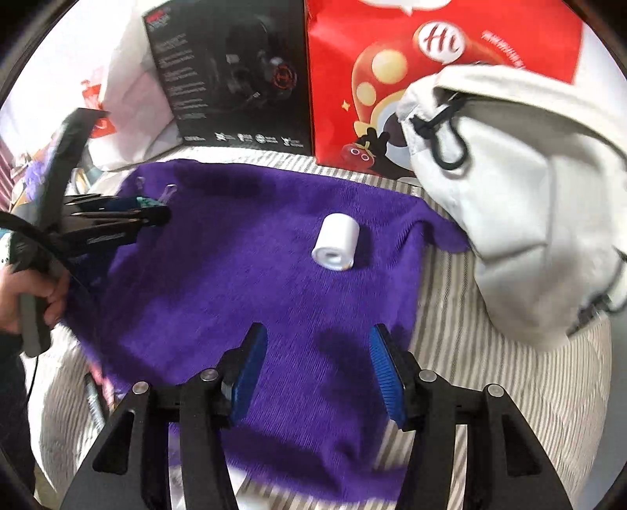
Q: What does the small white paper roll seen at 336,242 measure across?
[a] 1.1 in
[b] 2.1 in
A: a
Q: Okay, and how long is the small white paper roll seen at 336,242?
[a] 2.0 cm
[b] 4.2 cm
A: b
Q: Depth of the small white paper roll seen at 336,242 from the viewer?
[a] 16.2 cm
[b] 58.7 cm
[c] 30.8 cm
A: a
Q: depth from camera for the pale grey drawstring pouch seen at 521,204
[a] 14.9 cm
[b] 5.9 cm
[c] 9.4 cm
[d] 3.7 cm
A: c
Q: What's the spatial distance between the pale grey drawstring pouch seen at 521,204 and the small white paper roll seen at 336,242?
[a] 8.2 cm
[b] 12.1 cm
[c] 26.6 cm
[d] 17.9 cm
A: b
